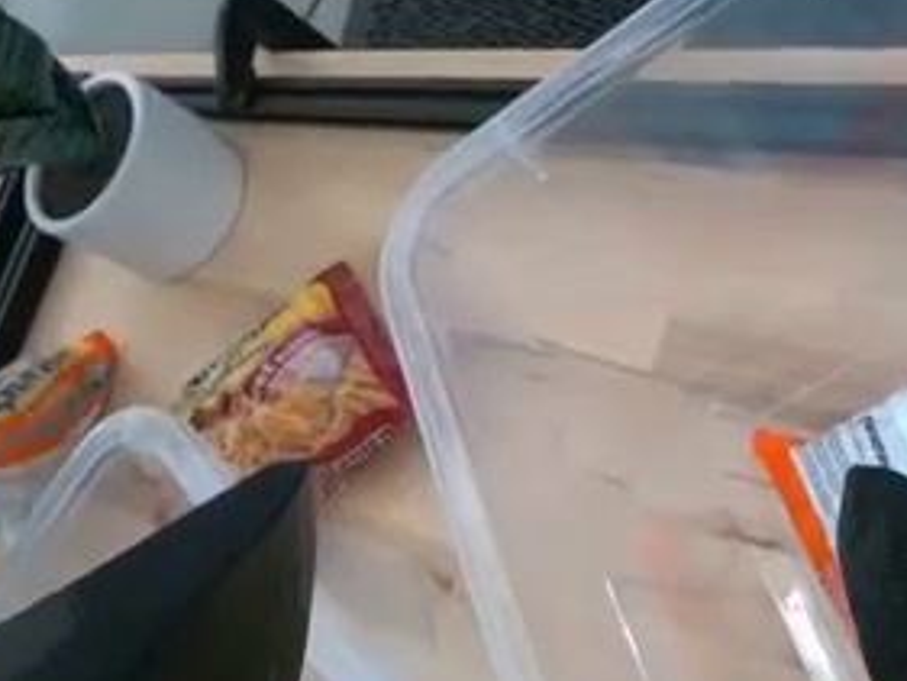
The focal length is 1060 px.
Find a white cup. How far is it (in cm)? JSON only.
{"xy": [156, 182], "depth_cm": 55.9}
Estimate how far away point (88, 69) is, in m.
0.70
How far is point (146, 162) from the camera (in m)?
0.55
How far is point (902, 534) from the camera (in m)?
0.09
